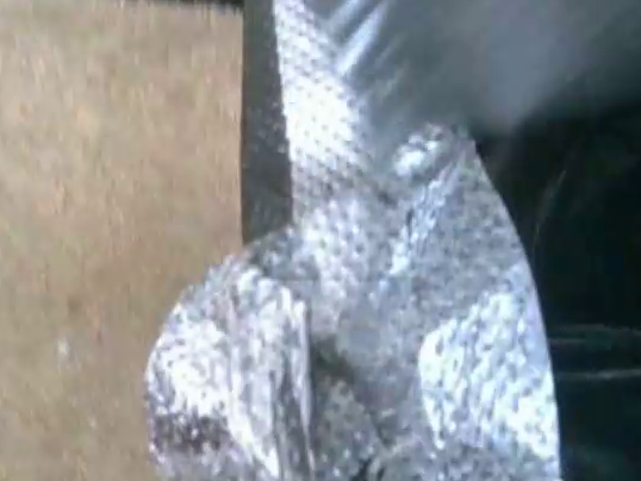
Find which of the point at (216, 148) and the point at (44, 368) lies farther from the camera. the point at (216, 148)
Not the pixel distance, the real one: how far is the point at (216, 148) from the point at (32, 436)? 192 millimeters
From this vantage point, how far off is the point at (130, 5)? 455 millimeters
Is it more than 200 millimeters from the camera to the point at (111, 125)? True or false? true
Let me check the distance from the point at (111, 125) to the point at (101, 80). 29 millimeters
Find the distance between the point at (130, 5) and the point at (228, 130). 106 millimeters
